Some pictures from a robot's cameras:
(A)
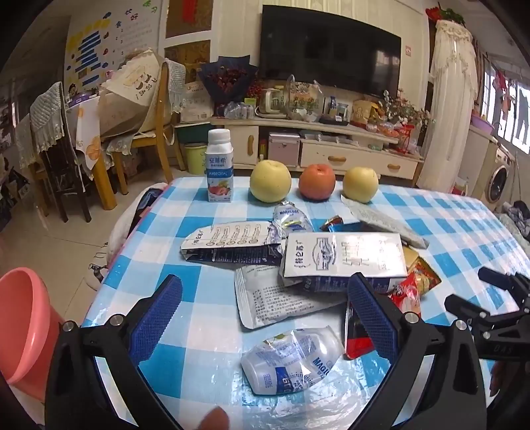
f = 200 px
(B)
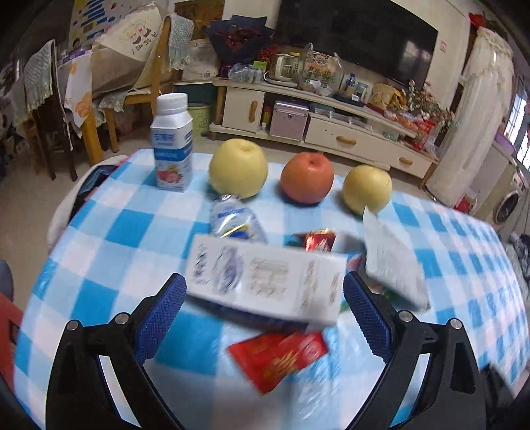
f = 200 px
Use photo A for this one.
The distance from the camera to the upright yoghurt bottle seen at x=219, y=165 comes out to 341mm.
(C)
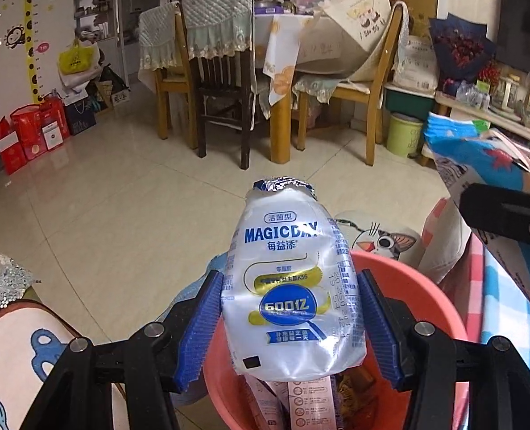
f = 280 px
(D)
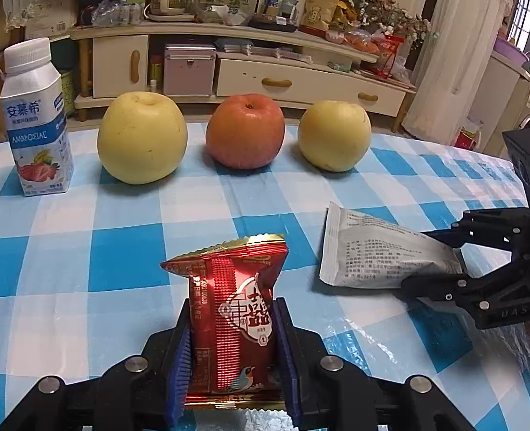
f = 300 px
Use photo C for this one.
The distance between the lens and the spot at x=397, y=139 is 1472mm.
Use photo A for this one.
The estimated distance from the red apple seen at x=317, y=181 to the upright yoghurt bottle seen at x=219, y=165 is 184mm.
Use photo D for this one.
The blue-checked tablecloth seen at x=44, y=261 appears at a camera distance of 176mm.
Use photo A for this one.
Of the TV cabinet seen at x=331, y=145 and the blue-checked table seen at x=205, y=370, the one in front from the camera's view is the blue-checked table.
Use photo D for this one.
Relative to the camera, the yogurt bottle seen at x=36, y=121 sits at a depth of 171mm.
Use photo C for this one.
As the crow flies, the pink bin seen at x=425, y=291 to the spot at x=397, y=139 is 1500mm.
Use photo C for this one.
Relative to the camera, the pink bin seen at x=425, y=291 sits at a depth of 222mm.
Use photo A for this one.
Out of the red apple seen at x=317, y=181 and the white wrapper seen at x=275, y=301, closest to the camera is the white wrapper.
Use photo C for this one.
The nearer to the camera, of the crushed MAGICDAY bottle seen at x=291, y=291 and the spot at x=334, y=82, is the crushed MAGICDAY bottle seen at x=291, y=291.
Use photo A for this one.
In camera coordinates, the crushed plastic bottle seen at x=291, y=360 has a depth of 145mm.
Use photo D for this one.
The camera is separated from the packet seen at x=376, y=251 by 215mm.
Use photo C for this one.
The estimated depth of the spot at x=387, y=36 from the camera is 974mm.
